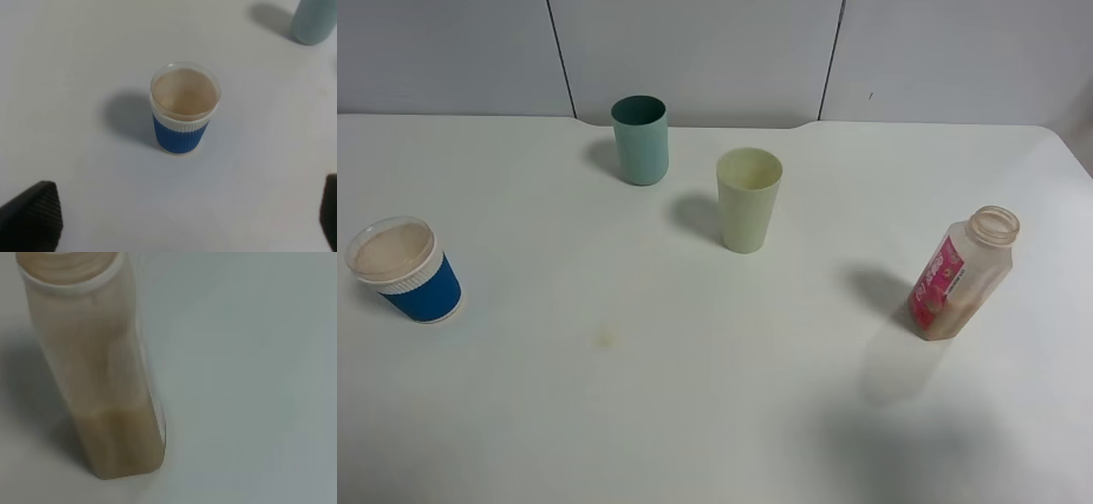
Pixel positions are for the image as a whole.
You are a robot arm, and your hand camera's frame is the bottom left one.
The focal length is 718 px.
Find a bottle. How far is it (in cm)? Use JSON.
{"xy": [92, 341], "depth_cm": 28.5}
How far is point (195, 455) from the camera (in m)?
0.386
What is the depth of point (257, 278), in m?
0.459
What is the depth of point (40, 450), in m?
0.388
